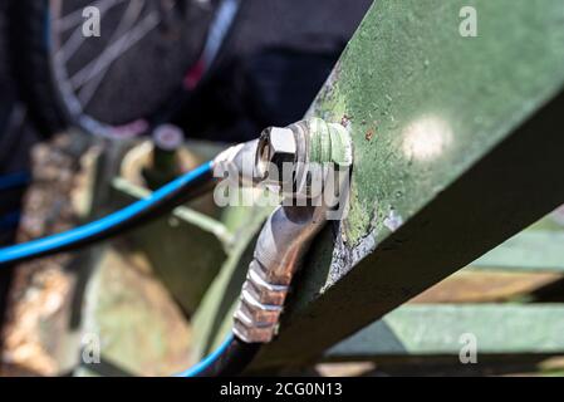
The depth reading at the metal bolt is 0.31 meters.
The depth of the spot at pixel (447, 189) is 0.28 meters.
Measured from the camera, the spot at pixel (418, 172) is 0.28 meters away.
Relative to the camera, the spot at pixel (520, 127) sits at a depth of 0.26 meters.
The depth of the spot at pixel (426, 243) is 0.30 meters.
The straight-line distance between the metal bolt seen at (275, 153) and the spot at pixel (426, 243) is 0.06 meters.
